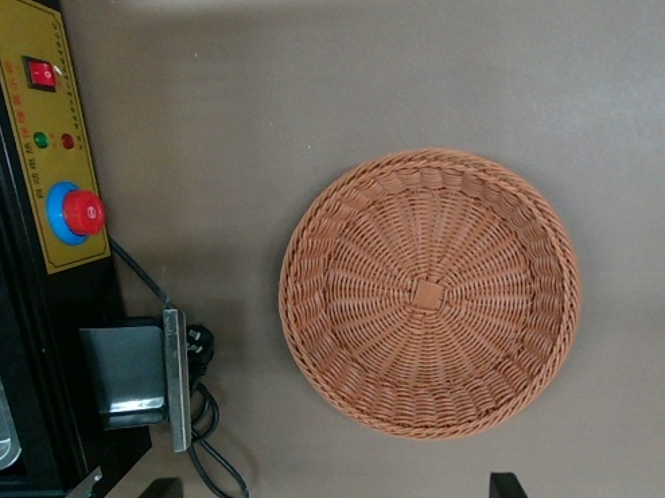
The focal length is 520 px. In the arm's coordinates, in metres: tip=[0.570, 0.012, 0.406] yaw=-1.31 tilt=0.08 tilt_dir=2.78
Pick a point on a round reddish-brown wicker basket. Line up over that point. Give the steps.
Round reddish-brown wicker basket: pixel (430, 292)
Spot straight below the gripper: (411, 268)
Error right in the picture ≈ 0.019 m
Error up in the picture ≈ -0.025 m
Picture right, in the arm's axes = (cos(yaw), sin(yaw)) = (cos(-1.31), sin(-1.31)) = (0.258, -0.966)
Picture up, in the arm's axes = (-sin(yaw), cos(yaw)) = (0.966, 0.258)
Move = error right × picture right + error up × picture up = 0.019 × (0.258, -0.966) + (-0.025) × (0.966, 0.258) = (-0.019, -0.025) m
Target = tip + move = (0.570, 0.012) + (-0.019, -0.025) = (0.551, -0.013) m
Distance to move = √((-0.019)² + (-0.025)²) = 0.031 m
Lined up already (within 0.02 m)? 0.031 ≥ 0.02, so no
